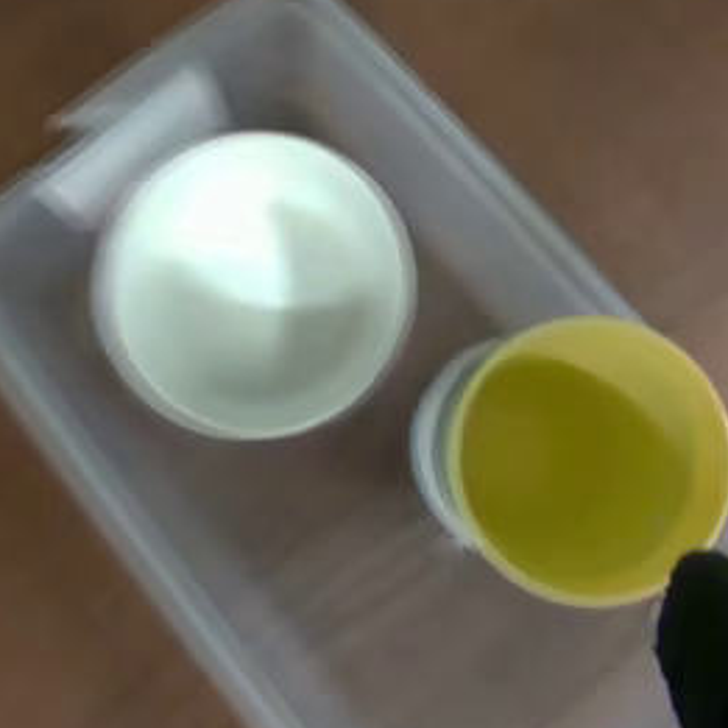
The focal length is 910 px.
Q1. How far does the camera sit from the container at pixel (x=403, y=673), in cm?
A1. About 39.1 centimeters from the camera.

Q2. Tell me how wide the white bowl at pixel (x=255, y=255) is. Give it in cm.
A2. I'd say 12.1 centimeters.

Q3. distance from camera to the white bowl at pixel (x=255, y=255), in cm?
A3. Roughly 37.7 centimeters from the viewpoint.

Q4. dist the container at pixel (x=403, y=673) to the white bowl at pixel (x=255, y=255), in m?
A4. approx 0.192 meters

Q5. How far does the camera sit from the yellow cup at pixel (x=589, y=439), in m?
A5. Its depth is about 0.279 meters.

